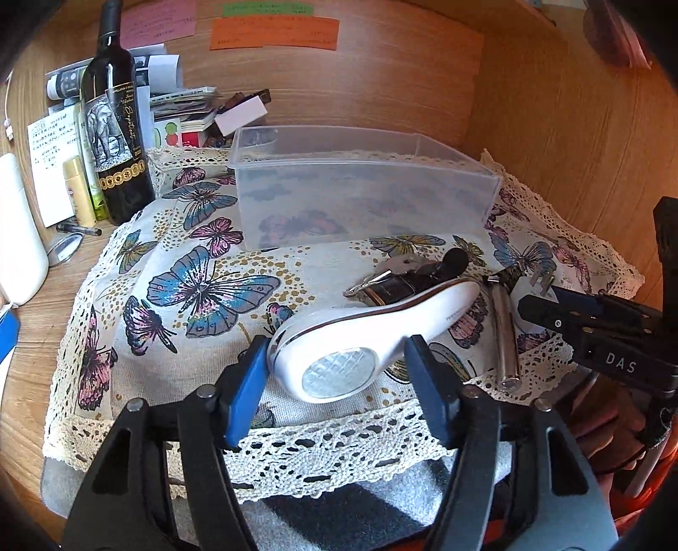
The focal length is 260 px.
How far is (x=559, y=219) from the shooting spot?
0.301 meters

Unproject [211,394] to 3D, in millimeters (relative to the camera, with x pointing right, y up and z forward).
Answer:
(-41, -38, 69)

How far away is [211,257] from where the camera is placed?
18.7 centimetres

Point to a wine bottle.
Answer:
(115, 127)

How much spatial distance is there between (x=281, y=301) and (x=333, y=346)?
0.075 metres

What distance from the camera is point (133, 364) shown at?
0.340 ft

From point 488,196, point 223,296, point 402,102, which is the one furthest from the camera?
point 402,102

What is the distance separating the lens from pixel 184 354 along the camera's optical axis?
12.1 centimetres

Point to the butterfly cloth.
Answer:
[178,271]

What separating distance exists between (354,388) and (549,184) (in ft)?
1.456

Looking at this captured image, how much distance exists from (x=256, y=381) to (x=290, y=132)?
0.938 ft

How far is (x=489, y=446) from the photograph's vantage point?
1.88 inches

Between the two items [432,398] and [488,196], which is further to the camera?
[488,196]

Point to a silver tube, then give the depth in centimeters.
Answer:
(507, 339), 14.0 centimeters

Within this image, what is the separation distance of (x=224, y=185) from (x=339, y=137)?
0.512 ft

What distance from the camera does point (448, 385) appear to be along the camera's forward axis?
0.251ft

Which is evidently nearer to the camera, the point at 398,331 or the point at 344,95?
the point at 398,331

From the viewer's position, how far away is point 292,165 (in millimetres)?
158

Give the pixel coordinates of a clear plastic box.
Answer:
(365, 187)

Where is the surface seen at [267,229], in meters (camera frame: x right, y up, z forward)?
(-0.054, 0.033, 0.187)

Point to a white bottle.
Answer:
(17, 237)

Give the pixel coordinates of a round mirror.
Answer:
(64, 250)

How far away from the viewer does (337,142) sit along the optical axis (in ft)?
1.013
